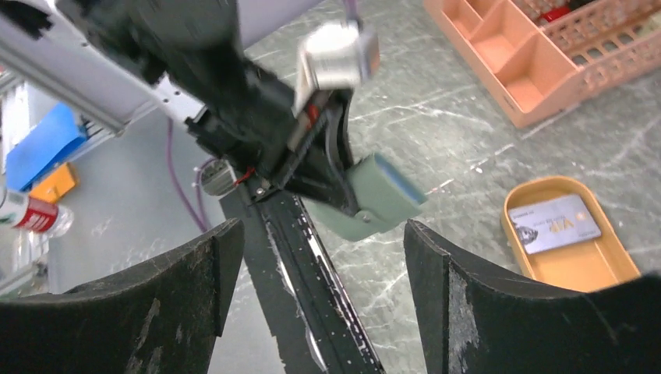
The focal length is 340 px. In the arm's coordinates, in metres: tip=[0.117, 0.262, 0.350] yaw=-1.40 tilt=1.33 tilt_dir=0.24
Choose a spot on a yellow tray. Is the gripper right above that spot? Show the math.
Yellow tray: at (584, 266)
Spot straight below the gripper: (404, 307)
Gap right in the image ~ 0.222 m
Gap up in the image ~ 0.039 m
Image right, in the arm's axes = (cos(yaw), sin(yaw)) = (cos(-1.40), sin(-1.40)) = (0.170, -0.985)
Image up, in the arm's axes = (-sin(yaw), cos(yaw)) = (0.985, 0.170)
Move = gap right * image right + gap up * image up = 0.222 * (0.170, -0.985) + 0.039 * (0.985, 0.170) = (0.076, -0.212) m
New position = tip + move = (0.117, 0.262) + (0.076, -0.212) = (0.193, 0.050) m
Distance to move = sqrt(0.076**2 + (-0.212)**2) = 0.225 m
Lined up (within 0.02 m)? 0.225 >= 0.02, so no
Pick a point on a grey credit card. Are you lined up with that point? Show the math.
Grey credit card: at (554, 222)
Spot straight below the gripper: (404, 307)
Gap right in the image ~ 0.195 m
Gap up in the image ~ 0.089 m
Image right, in the arm's axes = (cos(yaw), sin(yaw)) = (cos(-1.40), sin(-1.40)) = (0.170, -0.985)
Image up, in the arm's axes = (-sin(yaw), cos(yaw)) = (0.985, 0.170)
Move = gap right * image right + gap up * image up = 0.195 * (0.170, -0.985) + 0.089 * (0.985, 0.170) = (0.121, -0.177) m
New position = tip + move = (0.117, 0.262) + (0.121, -0.177) = (0.238, 0.085) m
Distance to move = sqrt(0.121**2 + (-0.177)**2) = 0.214 m
Lined up (within 0.02 m)? 0.214 >= 0.02, so no
